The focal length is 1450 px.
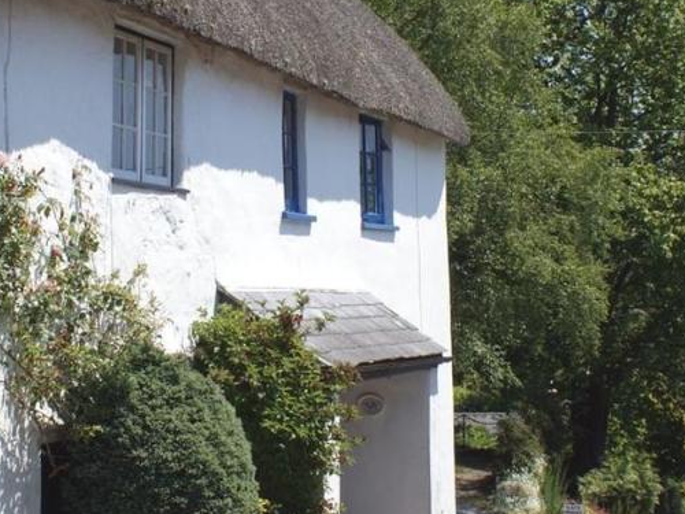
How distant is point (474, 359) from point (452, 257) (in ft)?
6.06

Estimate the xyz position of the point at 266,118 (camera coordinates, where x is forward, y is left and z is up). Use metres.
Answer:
(13.70, 0.72, 1.31)

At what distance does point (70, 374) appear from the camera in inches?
388

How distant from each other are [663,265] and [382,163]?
492 inches

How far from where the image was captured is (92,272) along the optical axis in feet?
33.6

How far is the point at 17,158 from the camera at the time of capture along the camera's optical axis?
9.61 meters

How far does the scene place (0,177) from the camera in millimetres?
9216

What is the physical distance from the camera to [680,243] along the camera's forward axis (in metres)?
27.6

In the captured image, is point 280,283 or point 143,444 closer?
point 143,444

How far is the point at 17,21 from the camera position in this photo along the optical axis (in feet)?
31.8

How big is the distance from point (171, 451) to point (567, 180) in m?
14.5

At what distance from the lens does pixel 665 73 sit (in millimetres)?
28771

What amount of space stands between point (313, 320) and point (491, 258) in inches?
392

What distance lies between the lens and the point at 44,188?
994 cm

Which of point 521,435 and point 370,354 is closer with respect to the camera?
point 370,354

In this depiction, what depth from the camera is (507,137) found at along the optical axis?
22648mm

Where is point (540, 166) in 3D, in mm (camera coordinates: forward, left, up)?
(22551, -3052, 1400)

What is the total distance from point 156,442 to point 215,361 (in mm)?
1793

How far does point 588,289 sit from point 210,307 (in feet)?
37.9

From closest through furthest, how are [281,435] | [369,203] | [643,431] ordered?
1. [281,435]
2. [369,203]
3. [643,431]

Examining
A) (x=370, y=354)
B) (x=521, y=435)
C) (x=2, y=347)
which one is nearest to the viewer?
(x=2, y=347)

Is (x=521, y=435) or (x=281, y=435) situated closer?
(x=281, y=435)

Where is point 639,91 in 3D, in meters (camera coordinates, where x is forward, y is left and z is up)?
(29.48, -5.97, 3.34)
